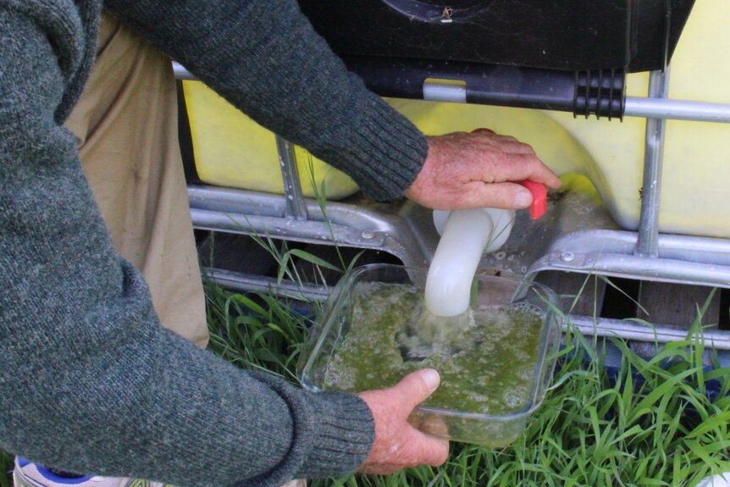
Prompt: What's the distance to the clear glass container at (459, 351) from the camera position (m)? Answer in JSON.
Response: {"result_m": 1.49}

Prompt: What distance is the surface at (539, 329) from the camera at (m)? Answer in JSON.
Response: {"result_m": 1.51}

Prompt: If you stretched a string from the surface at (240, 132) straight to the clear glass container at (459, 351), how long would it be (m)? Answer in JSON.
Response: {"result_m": 0.36}

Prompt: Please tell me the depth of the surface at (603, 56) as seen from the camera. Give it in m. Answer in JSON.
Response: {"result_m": 1.33}

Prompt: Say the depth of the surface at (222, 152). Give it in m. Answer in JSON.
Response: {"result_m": 1.61}

